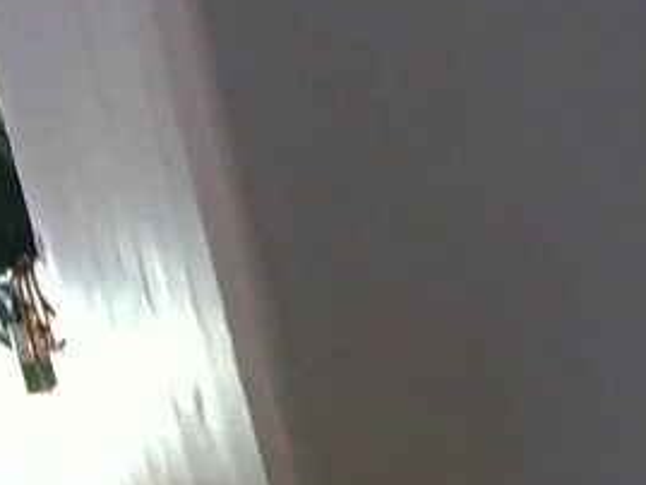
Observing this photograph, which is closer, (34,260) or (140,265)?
(140,265)

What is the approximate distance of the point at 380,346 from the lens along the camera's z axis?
96 mm

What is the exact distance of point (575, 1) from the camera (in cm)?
11.7

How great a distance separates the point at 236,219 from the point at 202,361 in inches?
0.76

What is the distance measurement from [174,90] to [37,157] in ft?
0.183

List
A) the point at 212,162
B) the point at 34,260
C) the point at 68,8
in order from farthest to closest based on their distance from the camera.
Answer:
the point at 34,260 > the point at 68,8 > the point at 212,162

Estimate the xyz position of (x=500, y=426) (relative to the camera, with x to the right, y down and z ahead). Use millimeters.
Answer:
(20, 21, 105)

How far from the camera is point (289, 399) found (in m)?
0.090

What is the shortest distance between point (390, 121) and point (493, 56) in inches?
0.72

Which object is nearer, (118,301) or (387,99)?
(387,99)

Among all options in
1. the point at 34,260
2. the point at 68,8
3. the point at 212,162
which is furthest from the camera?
the point at 34,260

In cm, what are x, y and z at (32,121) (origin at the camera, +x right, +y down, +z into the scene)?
(-4.1, -1.7, 13.6)

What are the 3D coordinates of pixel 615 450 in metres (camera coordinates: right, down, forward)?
(0.038, 0.027, 0.118)

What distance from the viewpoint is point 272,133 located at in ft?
0.295

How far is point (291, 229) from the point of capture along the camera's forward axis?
91mm

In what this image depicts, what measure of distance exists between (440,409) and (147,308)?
36 mm

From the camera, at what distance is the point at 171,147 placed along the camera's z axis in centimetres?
9.4

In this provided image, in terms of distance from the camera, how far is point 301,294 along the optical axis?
0.299 ft

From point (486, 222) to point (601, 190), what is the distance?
0.023 metres

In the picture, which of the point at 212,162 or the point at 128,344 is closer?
the point at 212,162

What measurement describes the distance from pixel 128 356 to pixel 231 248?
0.039m

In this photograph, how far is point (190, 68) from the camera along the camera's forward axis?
0.087 metres

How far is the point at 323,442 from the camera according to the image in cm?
9.2
